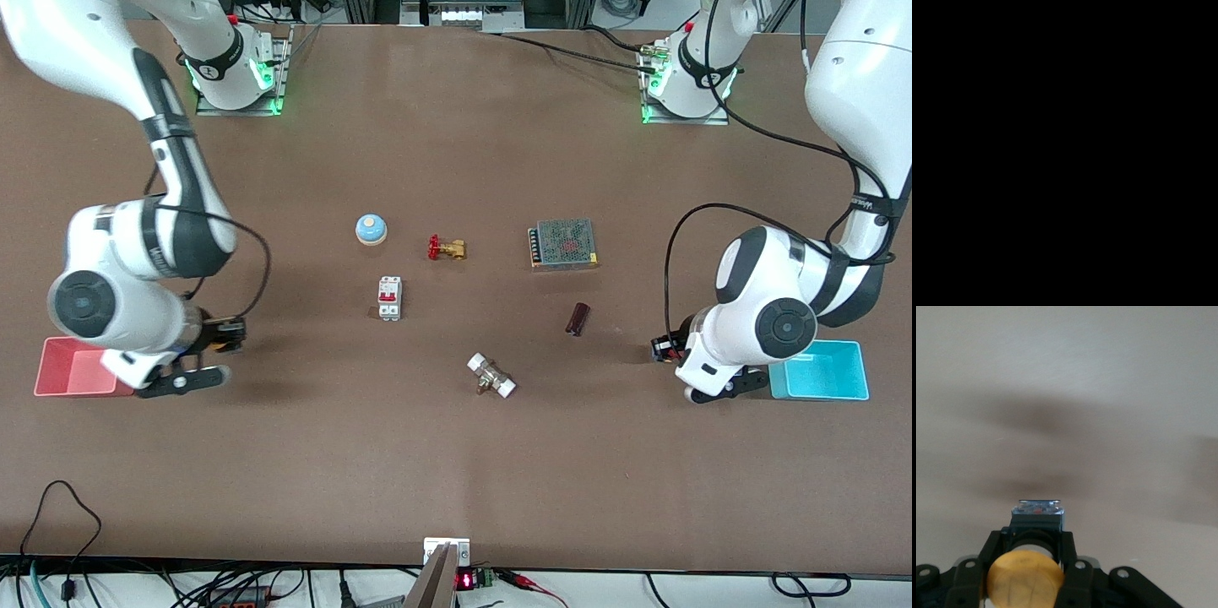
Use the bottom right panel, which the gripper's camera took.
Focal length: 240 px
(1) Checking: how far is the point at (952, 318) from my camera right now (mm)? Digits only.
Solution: 238
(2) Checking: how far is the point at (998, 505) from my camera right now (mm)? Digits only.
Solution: 296
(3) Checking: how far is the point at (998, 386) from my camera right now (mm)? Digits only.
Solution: 259
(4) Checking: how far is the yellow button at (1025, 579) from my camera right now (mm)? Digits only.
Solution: 114
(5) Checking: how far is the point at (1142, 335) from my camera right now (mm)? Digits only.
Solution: 257
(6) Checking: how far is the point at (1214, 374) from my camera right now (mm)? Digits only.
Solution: 273
